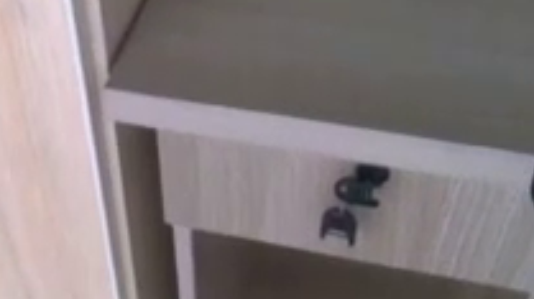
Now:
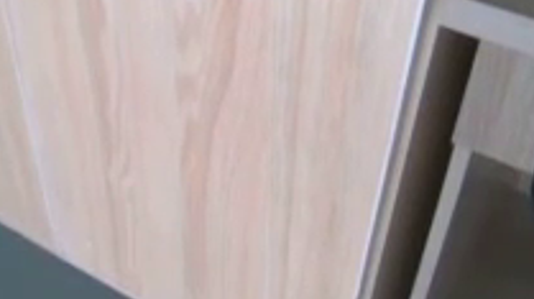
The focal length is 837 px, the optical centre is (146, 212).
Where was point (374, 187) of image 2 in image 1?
[107, 280]
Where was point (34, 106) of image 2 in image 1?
out of view
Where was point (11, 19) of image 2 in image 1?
out of view
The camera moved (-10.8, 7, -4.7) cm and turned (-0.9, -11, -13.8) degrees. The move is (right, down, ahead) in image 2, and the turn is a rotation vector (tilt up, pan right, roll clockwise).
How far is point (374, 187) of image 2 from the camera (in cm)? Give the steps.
Same point in image 1: (107, 280)
Lens distortion: small
With the camera's turn undone = (107, 280) rotated by (0.9, 11, 13.8) degrees = (253, 275)
Parallax in x = 253 - 374 = -121 px
Pixels from centre = 253 - 146 = 107 px
Depth = (focal length × move right - pixels from centre × move ahead) / parallax = (837 × (-10.8) - 107 × (-4.7)) / (-121) = (-9039.6 - (-502.9)) / (-121) = -8536.7 / (-121) = 70.6 cm
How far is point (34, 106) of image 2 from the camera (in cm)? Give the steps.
Same point in image 1: out of view, so can't triangulate
Depth by eye ≈ 91.0 cm
